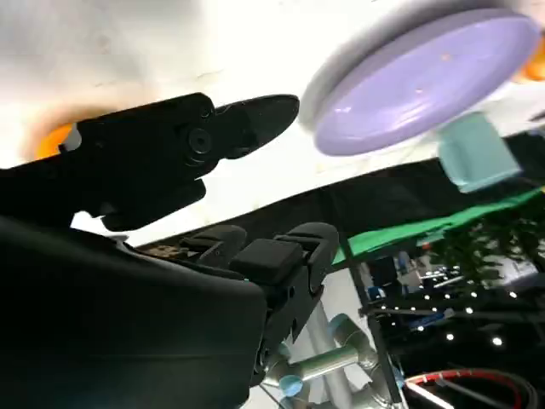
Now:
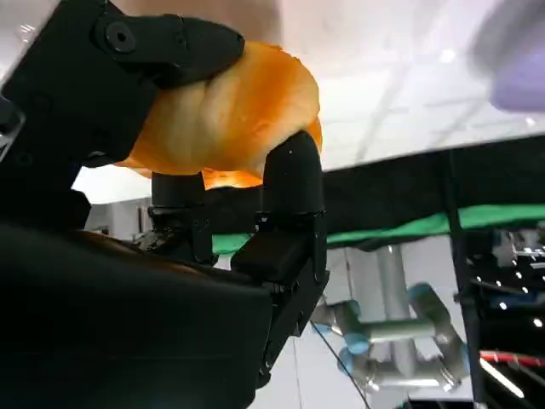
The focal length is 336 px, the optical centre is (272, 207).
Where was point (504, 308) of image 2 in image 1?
[421, 329]
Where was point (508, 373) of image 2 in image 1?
[435, 390]
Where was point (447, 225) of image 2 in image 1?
[342, 254]
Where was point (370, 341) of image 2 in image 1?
[303, 379]
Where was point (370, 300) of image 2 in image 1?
[299, 343]
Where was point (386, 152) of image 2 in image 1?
[273, 195]
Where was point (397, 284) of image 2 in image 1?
[320, 324]
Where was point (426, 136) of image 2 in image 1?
[299, 180]
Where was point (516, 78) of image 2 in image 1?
[328, 135]
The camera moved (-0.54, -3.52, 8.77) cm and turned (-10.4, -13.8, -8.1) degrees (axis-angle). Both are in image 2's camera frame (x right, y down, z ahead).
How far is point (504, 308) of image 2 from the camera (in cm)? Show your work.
Match in image 1: (421, 329)
Lens distortion: small
Corrected for the turn = (421, 329) rotated by (10.4, 13.8, 8.1) degrees = (502, 303)
Shift in y = 303 - 308 = -5 px, too small to triangulate
Depth ≈ 447.8 cm
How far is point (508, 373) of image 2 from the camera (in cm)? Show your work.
Match in image 1: (435, 390)
Lens distortion: small
Corrected for the turn = (435, 390) rotated by (10.4, 13.8, 8.1) degrees = (502, 365)
Shift in y = 365 - 373 = -8 px, too small to triangulate
Depth ≈ 421.2 cm
